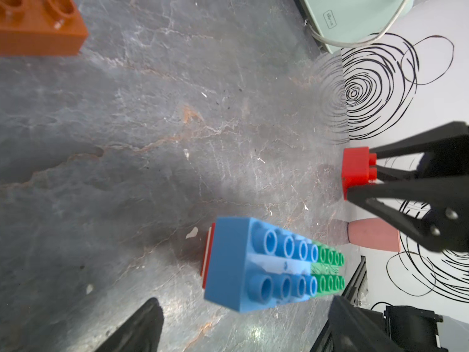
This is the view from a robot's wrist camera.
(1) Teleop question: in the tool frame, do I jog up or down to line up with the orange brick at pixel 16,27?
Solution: Move the gripper up.
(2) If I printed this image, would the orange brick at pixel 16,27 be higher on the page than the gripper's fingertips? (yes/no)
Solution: Yes.
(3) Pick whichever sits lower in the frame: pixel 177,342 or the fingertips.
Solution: Pixel 177,342 is lower in the frame.
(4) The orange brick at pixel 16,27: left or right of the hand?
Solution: It's left for the orange brick at pixel 16,27.
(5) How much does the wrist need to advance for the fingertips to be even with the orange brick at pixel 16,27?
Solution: That'd be 3 cm.
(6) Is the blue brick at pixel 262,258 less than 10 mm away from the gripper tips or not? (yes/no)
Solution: no
